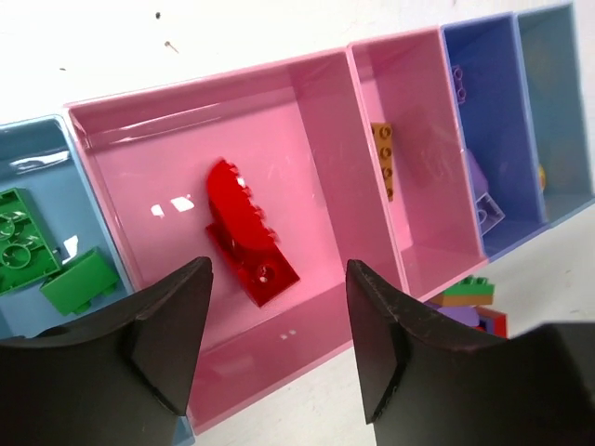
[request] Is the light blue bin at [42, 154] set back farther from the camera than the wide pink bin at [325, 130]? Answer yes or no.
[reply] No.
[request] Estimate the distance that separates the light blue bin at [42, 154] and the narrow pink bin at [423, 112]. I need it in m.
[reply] 0.250 m.
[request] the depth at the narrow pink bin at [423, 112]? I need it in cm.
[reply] 26.6 cm.
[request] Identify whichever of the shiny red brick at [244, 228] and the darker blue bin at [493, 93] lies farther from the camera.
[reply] The darker blue bin.
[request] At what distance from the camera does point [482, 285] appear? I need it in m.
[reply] 0.328 m.
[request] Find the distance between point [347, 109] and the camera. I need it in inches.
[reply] 8.8 in.
